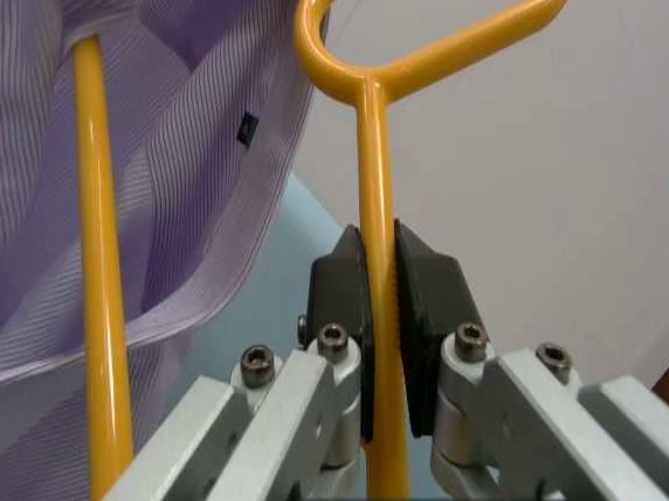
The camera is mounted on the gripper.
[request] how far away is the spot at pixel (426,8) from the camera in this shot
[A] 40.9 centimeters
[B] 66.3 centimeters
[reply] B
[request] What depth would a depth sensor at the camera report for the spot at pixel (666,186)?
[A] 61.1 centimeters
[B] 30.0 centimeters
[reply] A
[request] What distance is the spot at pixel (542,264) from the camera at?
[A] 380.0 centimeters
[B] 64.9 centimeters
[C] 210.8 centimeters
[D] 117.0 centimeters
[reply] B
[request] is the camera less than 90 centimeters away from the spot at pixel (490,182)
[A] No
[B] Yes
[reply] B
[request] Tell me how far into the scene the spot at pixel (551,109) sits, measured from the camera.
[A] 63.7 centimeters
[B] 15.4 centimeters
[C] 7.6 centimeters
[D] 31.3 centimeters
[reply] A
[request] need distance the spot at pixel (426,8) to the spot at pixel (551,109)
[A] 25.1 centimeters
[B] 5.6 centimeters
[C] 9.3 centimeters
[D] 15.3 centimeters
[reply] A
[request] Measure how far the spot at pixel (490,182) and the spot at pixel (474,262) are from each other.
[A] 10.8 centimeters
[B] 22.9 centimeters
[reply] A
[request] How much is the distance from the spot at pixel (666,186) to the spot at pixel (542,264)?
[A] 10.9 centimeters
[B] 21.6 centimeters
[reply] B
